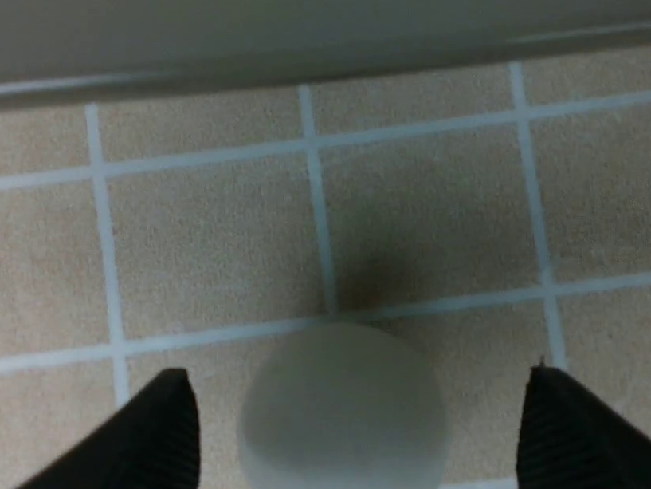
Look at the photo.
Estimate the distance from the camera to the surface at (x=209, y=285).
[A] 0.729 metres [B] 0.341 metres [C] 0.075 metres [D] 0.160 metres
[D] 0.160 metres

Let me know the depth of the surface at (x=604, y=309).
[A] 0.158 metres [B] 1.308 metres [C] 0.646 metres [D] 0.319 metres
[A] 0.158 metres

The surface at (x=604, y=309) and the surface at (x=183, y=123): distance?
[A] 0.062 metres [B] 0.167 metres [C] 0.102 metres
[C] 0.102 metres

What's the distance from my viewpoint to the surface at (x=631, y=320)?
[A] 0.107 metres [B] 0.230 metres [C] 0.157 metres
[C] 0.157 metres

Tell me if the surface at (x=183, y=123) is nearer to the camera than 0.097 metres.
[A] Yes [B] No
[B] No

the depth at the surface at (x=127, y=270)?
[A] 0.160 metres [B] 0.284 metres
[A] 0.160 metres

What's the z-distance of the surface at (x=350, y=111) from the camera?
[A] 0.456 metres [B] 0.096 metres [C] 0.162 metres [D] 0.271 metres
[C] 0.162 metres

